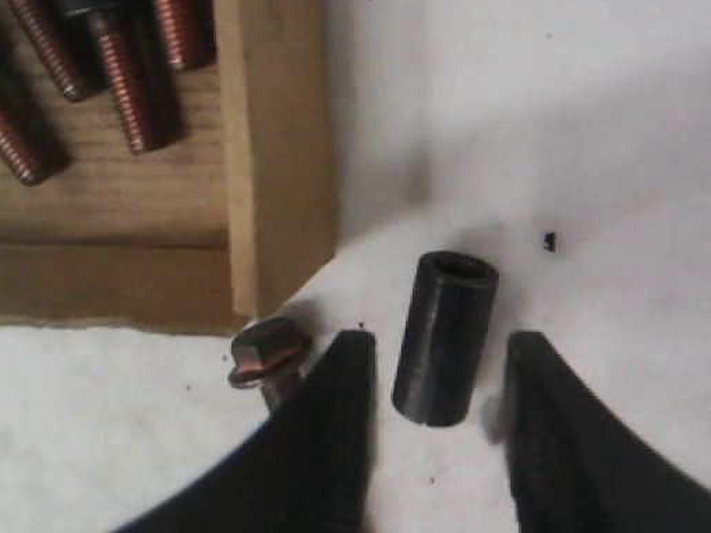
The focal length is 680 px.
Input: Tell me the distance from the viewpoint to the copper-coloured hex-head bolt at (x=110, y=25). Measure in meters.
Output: 0.153 m
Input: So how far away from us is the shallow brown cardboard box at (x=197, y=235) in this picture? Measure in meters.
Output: 0.170 m
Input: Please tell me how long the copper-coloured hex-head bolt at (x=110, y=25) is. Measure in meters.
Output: 0.032 m
